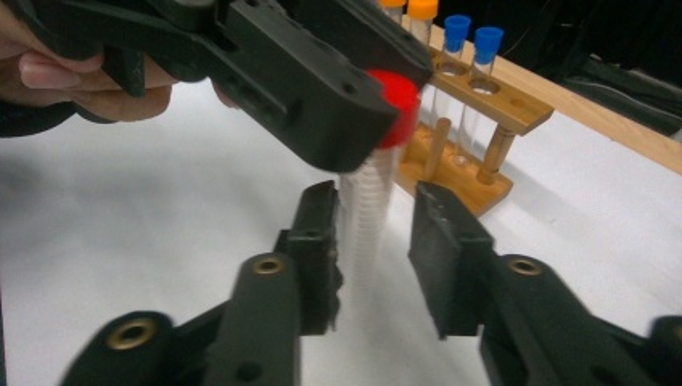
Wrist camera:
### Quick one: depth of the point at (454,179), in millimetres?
Roughly 283 millimetres

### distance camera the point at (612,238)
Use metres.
Roughly 0.266 metres

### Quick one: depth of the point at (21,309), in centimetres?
Roughly 21.0 centimetres

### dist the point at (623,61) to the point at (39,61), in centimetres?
Roughly 234.7 centimetres

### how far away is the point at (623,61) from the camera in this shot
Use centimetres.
Roughly 177.0 centimetres

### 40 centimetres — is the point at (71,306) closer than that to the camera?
Yes

